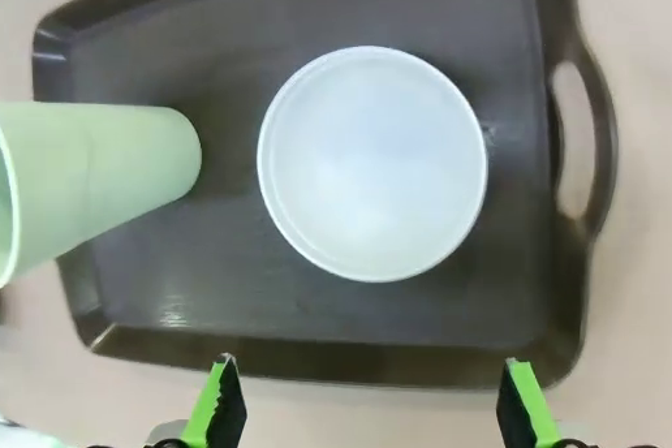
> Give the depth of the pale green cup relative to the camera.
16.5cm
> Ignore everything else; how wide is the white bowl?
11.5cm
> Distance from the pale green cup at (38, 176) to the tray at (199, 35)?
16.3cm
